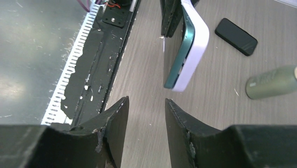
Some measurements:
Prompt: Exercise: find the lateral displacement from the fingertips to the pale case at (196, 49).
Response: From here, 41 millimetres right.

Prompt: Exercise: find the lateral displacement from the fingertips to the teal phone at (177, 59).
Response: From here, 29 millimetres right.

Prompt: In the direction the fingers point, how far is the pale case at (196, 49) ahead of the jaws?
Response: Still 18 millimetres.

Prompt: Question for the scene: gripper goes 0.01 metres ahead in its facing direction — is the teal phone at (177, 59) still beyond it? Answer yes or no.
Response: Yes

